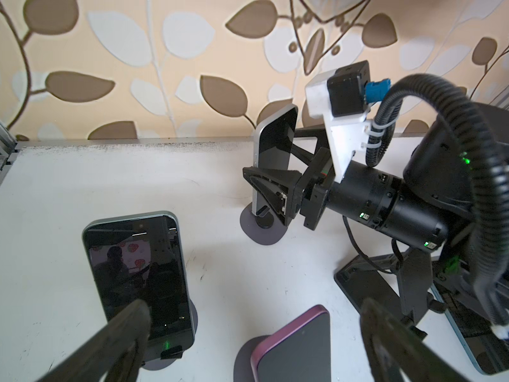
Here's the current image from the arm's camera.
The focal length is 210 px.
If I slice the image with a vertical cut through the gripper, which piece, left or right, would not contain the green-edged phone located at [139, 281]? right
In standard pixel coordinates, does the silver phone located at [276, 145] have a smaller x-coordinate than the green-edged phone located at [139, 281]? no
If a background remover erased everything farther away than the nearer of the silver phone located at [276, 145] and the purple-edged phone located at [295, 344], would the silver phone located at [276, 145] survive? no
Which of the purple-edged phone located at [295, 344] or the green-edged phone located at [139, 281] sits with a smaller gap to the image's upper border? the green-edged phone
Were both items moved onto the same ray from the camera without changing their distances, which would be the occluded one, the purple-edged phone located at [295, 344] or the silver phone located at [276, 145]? the silver phone
